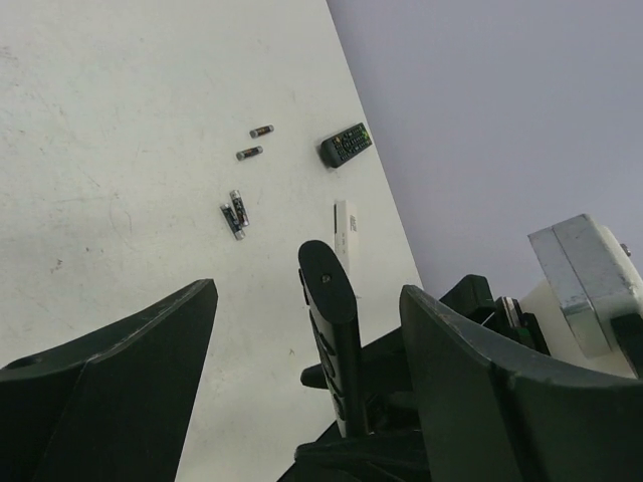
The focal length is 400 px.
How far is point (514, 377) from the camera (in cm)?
6.4
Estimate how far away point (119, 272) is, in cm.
33.1
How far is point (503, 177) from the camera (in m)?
0.708
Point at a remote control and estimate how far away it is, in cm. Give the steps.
Location: (340, 148)
Endpoints: (338, 133), (351, 157)
Size in the image = √((351 − 338)² + (157 − 133)²) = 27 px
Real size ≈ 4.4 cm
Depth = focal length × real size / size in the image = 400 × 4.4 / 27 = 65.2 cm
